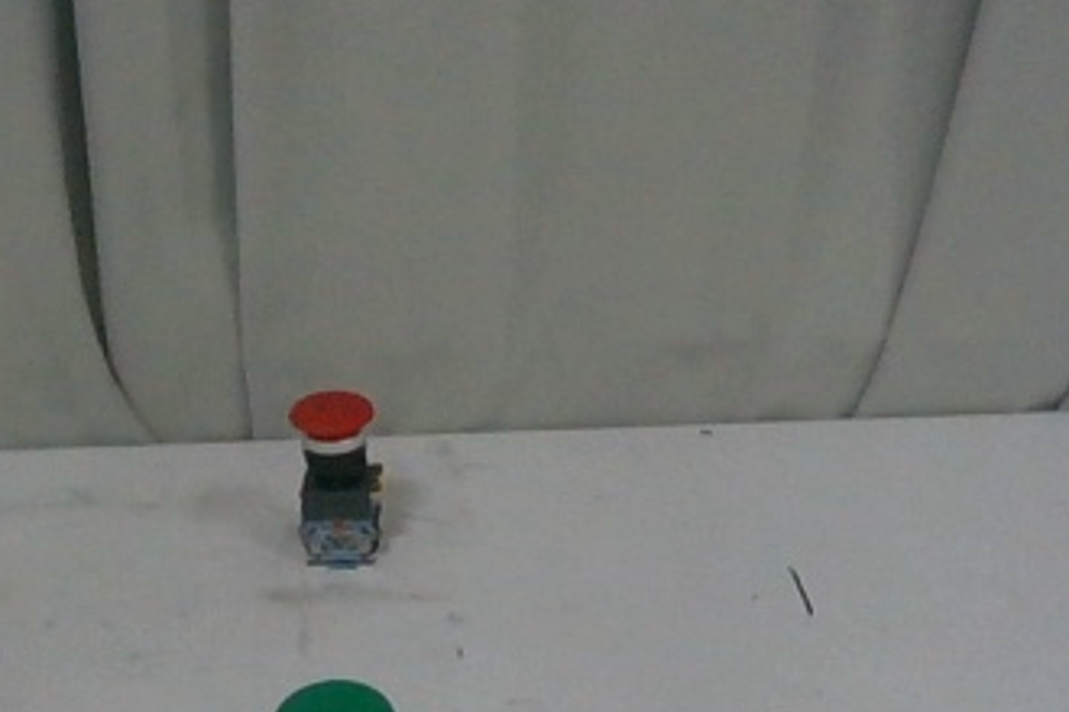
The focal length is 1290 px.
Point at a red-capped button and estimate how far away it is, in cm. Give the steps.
Pixel: (325, 415)
Edges: (289, 417), (370, 417)
Apparent size = 370 - 289 = 81 px
Physical size ~ 3.6 cm
Depth = focal length * physical size / apparent size = 1290 * 3.6 / 81 = 57.3 cm
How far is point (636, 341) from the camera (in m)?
0.68
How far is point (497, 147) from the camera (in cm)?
61.3
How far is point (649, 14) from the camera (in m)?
0.58
